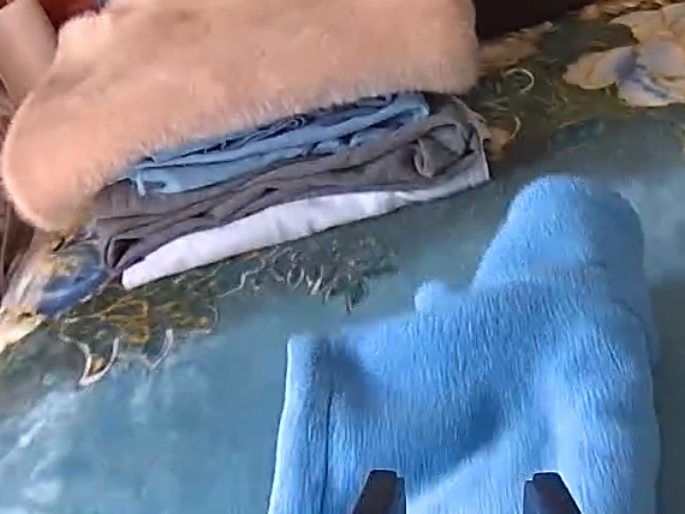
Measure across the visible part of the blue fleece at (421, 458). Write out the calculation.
True span ≈ 13.5 cm
Opposite edges: (275, 458), (657, 458)
Span in the image = 657 - 275 = 382 px
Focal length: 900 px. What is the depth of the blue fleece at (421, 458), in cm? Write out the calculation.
Distance = focal length * true span / span in the image = 900 * 13.5 / 382 = 31.8 cm
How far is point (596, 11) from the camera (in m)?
0.795
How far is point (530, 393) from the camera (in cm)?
33.1
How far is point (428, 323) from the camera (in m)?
0.340
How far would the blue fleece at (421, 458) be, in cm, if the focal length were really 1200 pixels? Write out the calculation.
Distance = focal length * true span / span in the image = 1200 * 13.5 / 382 = 42.4 cm
